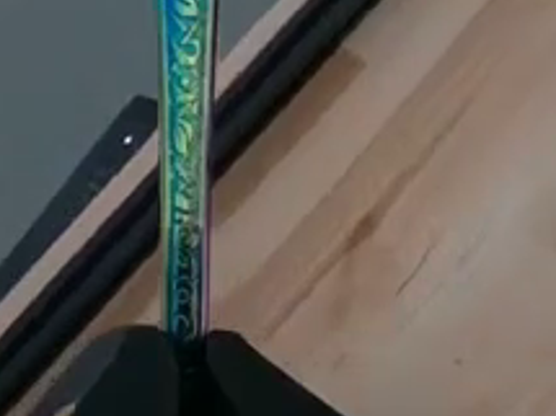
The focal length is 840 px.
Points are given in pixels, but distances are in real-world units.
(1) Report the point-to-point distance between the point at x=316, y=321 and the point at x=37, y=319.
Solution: 4.8 inches
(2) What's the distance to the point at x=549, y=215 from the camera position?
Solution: 14.3 inches
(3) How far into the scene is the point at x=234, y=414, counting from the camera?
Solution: 3.2 inches
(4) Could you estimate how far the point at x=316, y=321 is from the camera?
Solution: 14.2 inches
